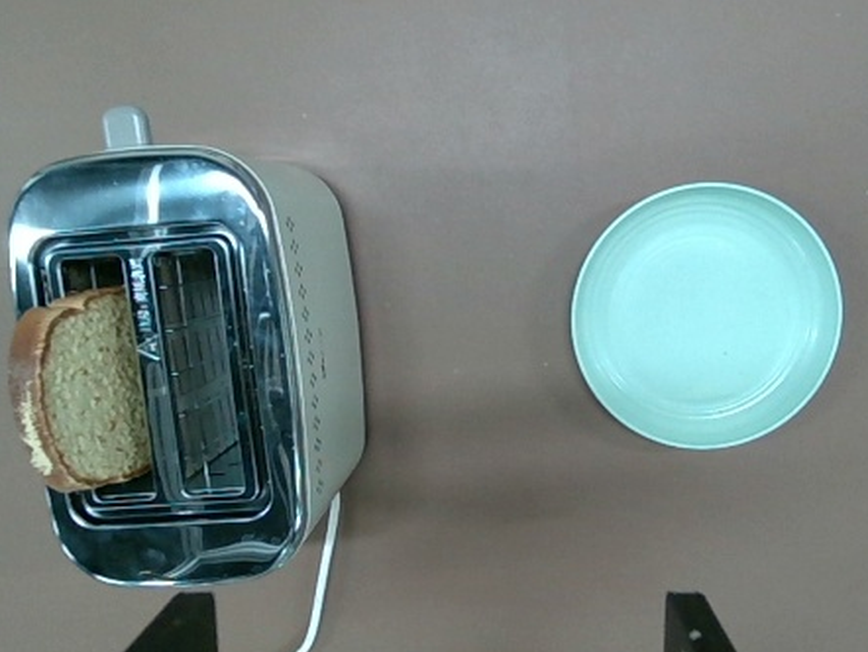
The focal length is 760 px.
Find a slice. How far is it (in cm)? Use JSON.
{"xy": [77, 391], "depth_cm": 39.7}
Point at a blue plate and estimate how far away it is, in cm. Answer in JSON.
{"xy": [709, 297], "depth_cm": 57.8}
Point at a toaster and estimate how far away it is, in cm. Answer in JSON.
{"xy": [224, 252], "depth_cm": 41.0}
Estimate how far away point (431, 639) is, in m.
0.631
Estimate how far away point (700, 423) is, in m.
0.587
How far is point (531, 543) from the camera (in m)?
0.616
